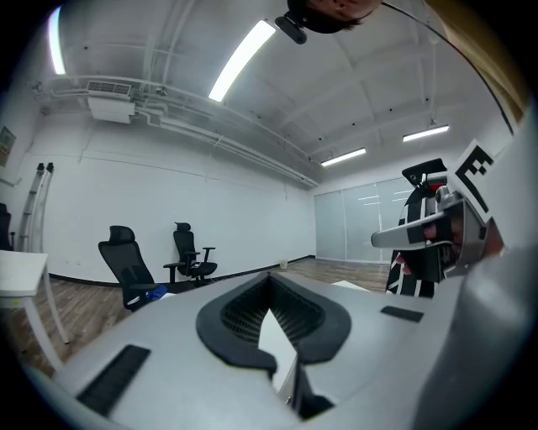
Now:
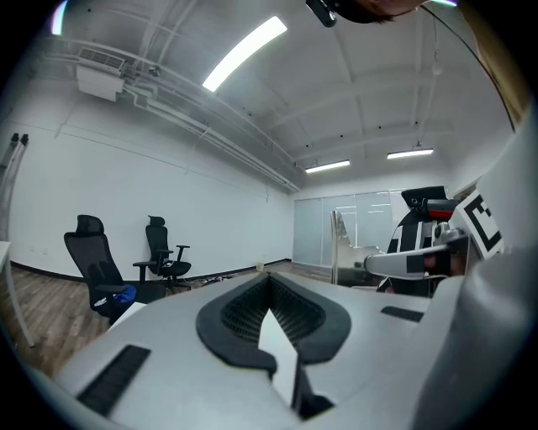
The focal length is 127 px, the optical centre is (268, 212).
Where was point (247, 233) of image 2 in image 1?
[269, 232]
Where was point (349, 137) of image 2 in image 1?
[361, 124]
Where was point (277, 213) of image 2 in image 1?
[298, 210]
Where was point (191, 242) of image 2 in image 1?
[216, 243]
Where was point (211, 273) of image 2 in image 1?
[236, 272]
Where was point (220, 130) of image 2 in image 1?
[233, 136]
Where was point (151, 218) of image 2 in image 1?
[178, 224]
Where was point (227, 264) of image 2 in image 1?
[252, 263]
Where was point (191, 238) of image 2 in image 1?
[216, 239]
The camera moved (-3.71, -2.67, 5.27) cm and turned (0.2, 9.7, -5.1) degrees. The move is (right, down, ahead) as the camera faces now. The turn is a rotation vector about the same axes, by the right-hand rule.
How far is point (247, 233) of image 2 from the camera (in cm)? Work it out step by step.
In image 1: (269, 232)
Lens distortion: small
With the camera's turn undone = (269, 232) rotated by (-0.2, -9.7, 5.1) degrees = (245, 232)
Parallax in x = 245 - 247 = -2 px, too small to triangulate
Depth: about 329.1 cm
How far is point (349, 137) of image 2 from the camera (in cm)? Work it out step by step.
In image 1: (361, 124)
Lens distortion: too large to triangulate
Depth: about 293.7 cm
